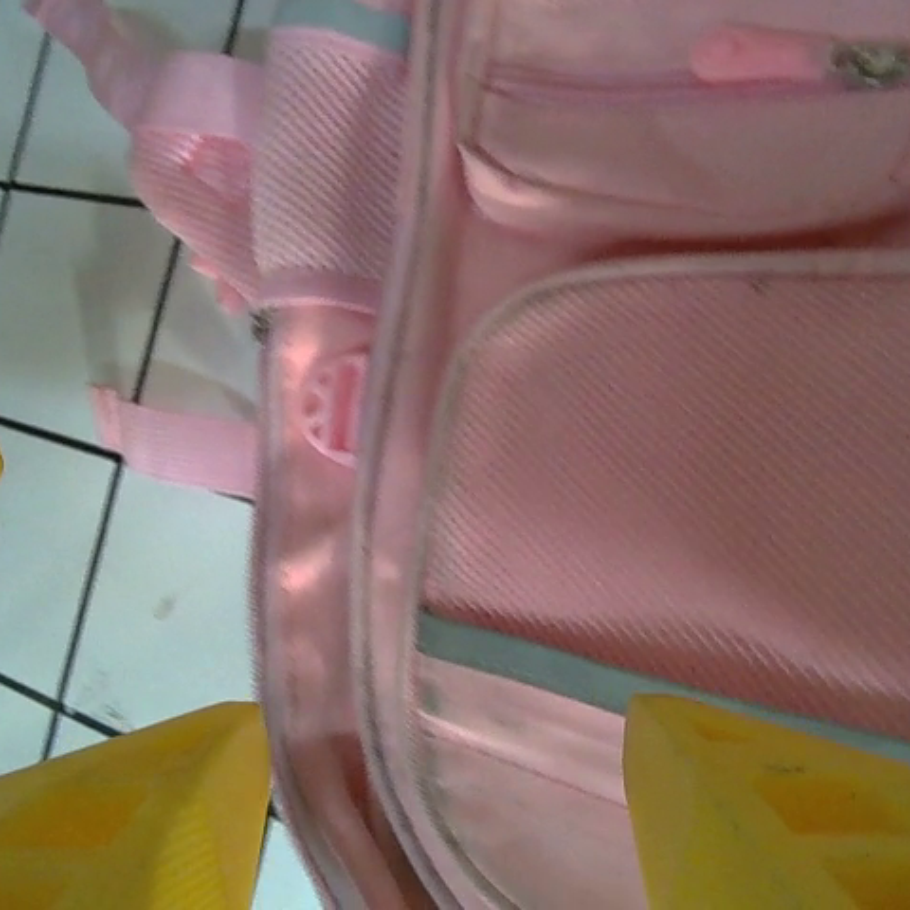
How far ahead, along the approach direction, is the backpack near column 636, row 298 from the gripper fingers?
9.6 centimetres
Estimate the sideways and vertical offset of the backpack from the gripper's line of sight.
Right: 4.4 centimetres, up: 3.1 centimetres
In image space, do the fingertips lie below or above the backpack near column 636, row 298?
Below
